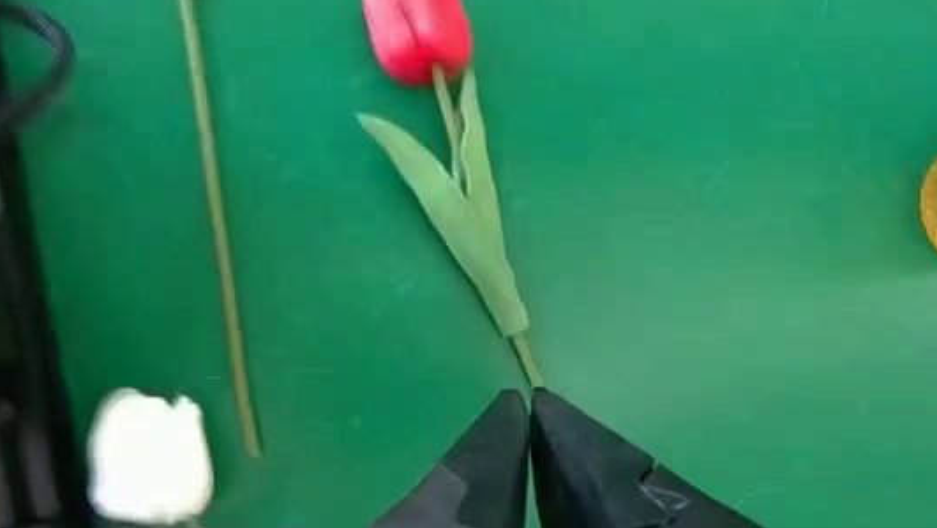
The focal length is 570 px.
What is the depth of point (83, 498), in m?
0.20
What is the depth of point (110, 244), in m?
0.20
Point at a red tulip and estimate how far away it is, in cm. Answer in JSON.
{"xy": [417, 18], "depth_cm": 21.6}
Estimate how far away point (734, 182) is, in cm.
26.6
